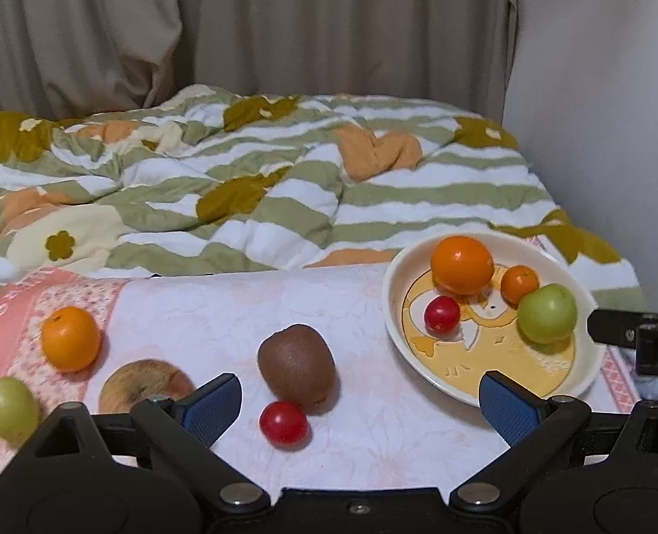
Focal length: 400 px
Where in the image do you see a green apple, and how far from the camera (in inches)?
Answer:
(547, 313), 11.4 in
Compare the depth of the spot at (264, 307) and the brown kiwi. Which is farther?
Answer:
spot at (264, 307)
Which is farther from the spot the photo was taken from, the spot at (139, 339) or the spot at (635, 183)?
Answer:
spot at (635, 183)
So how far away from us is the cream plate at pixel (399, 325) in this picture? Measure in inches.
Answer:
12.5
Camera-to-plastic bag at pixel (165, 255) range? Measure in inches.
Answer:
no plastic bag visible
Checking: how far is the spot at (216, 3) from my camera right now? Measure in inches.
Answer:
42.4
